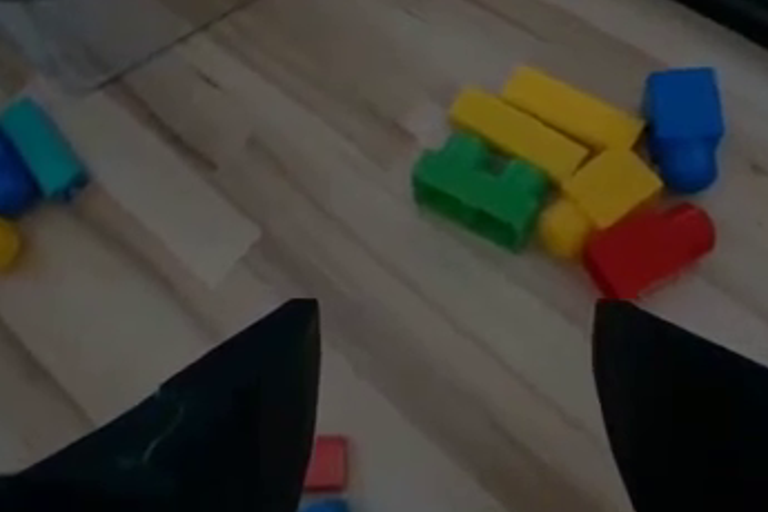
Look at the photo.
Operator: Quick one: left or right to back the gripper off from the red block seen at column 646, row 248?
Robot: Left.
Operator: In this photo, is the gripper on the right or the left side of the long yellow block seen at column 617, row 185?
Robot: Left.
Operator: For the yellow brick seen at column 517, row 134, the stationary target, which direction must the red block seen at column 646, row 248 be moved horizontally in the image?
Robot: Left.
